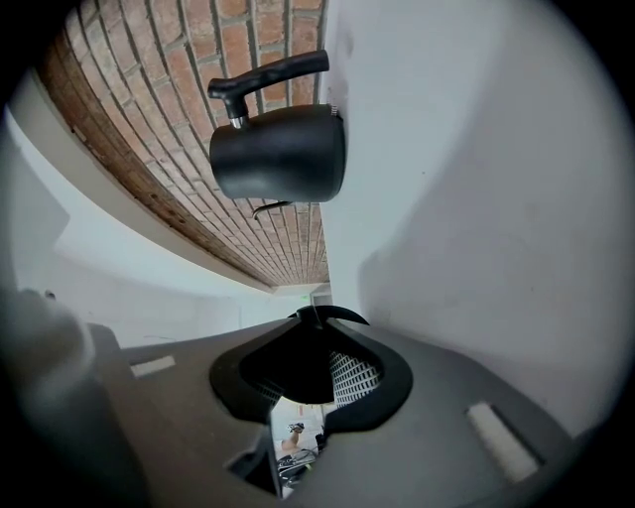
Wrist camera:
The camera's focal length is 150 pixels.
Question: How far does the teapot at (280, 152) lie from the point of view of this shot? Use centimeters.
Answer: Looking through the camera, the teapot at (280, 152) is about 13.2 cm away.

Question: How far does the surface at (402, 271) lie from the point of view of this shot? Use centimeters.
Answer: Looking through the camera, the surface at (402, 271) is about 7.6 cm away.

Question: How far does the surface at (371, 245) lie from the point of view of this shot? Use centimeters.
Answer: Looking through the camera, the surface at (371, 245) is about 11.2 cm away.

